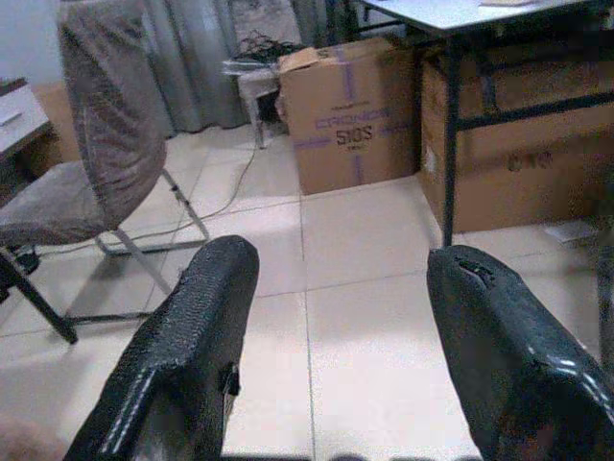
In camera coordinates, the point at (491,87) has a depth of 0.90 meters.
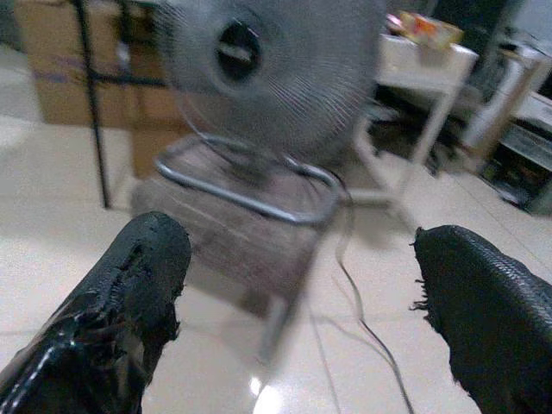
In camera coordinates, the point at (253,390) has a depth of 0.85 meters.
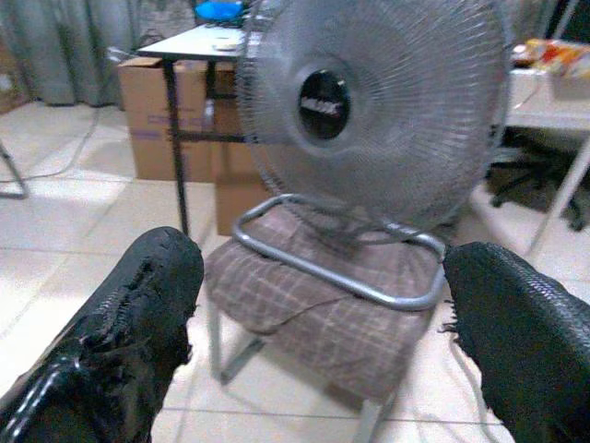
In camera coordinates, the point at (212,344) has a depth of 0.84 meters.
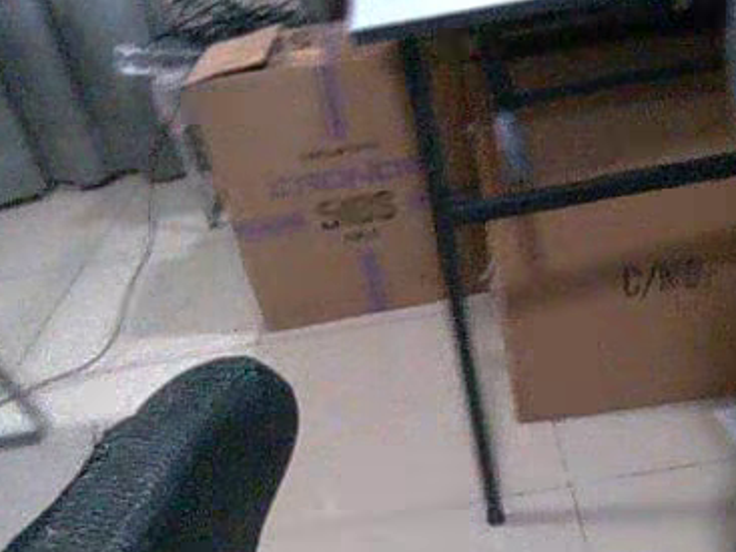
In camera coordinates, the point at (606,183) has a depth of 0.89 meters.
